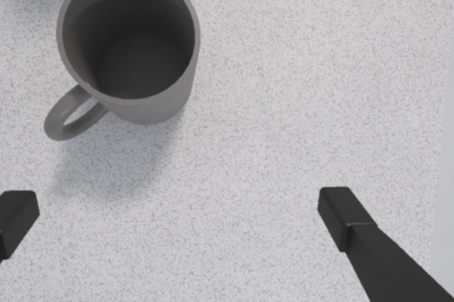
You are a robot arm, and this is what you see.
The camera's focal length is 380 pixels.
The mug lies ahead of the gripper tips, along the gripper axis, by 191mm.
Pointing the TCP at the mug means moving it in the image up.
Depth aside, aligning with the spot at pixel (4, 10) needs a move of 137mm to the left and 49mm up.
